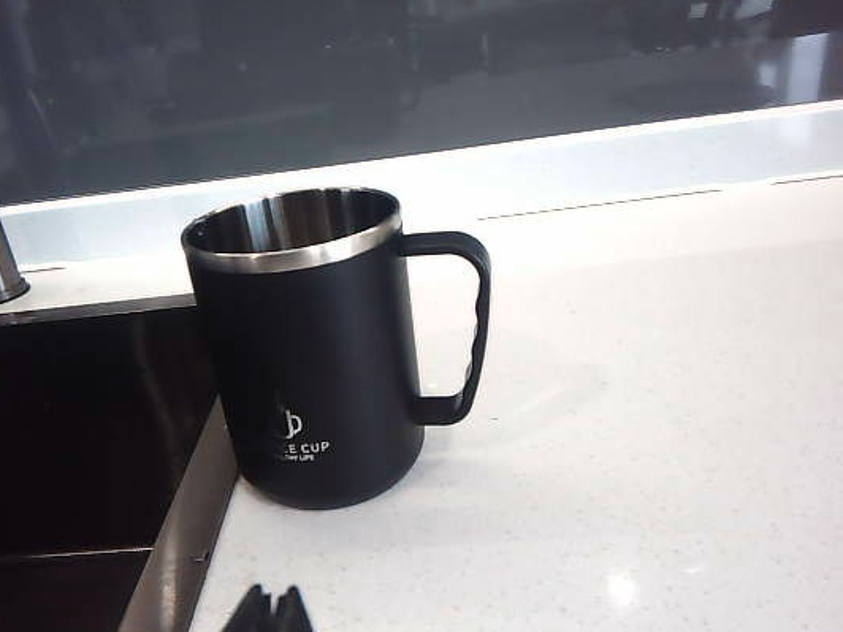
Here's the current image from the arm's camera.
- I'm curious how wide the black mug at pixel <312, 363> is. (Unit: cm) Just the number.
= 10.8
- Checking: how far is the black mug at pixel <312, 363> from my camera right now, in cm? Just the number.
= 25.2
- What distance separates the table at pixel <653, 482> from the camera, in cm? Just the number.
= 27.5
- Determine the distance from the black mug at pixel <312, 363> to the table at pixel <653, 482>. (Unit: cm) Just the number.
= 13.9
